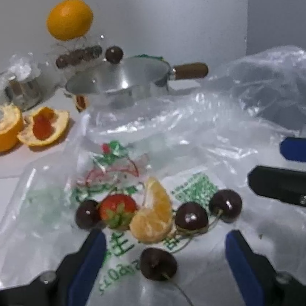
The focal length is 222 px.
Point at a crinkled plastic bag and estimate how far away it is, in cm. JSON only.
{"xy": [201, 146], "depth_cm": 22.3}
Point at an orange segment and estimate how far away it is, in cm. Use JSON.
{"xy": [153, 217], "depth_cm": 17.3}
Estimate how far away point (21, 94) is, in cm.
38.4
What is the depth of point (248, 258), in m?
0.087
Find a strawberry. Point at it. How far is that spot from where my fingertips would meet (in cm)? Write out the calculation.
Where the fingertips would meet: at (163, 236), depth ≈ 13.1 cm
Strawberry: at (118, 211), depth ≈ 17.6 cm
Ahead = object depth - fingertip depth = 17.6 - 13.1 = 4.5 cm
Right of the fingertips ≈ -3.7 cm
Down from the fingertips ≈ -0.8 cm
Distance = √(ahead² + right² + down²) = √(4.5² + (-3.7)² + (-0.8)²) = 5.9 cm
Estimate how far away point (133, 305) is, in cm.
14.4
